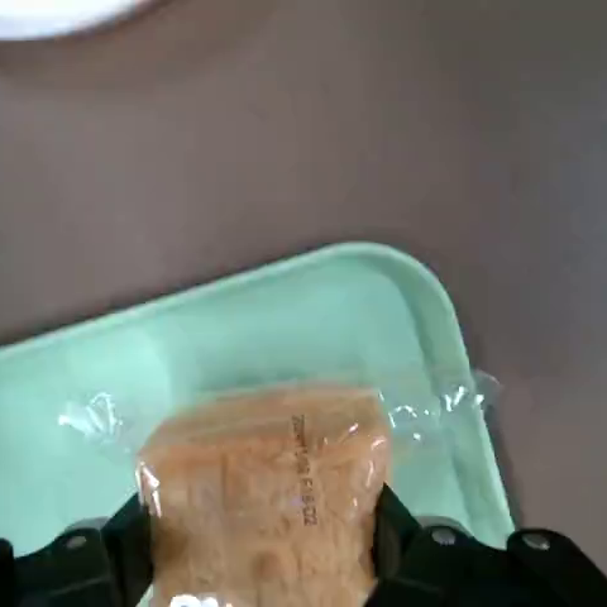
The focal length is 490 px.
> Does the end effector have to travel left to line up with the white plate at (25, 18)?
yes
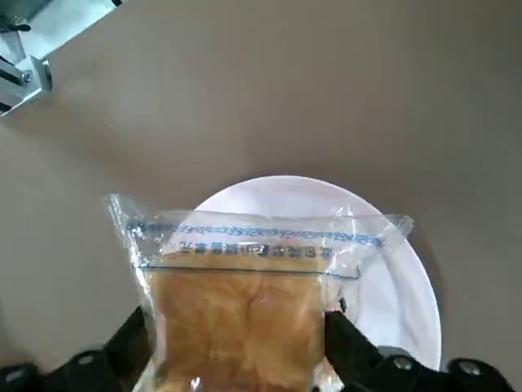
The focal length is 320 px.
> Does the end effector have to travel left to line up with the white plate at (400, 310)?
no
